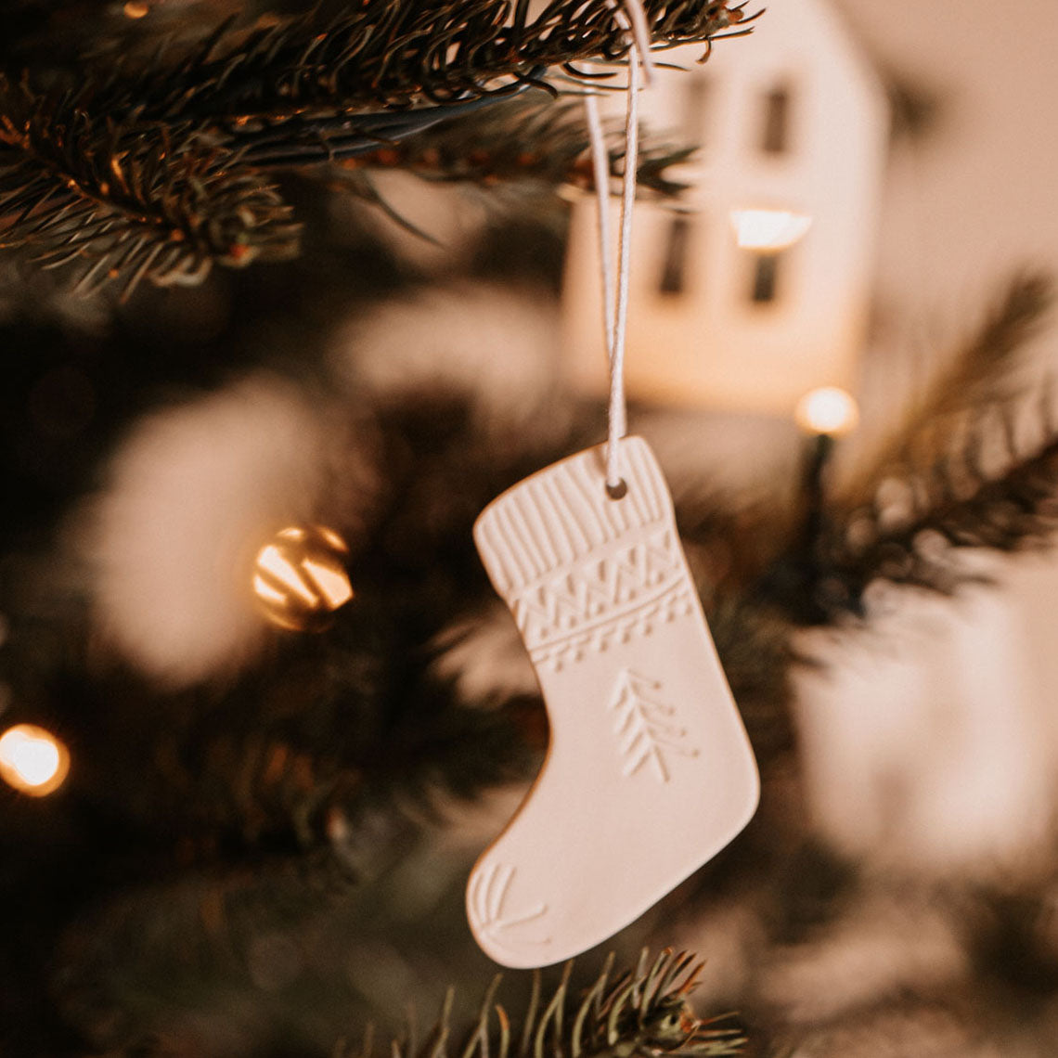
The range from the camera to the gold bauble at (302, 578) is 22 centimetres.
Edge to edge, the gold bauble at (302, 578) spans 2 centimetres.
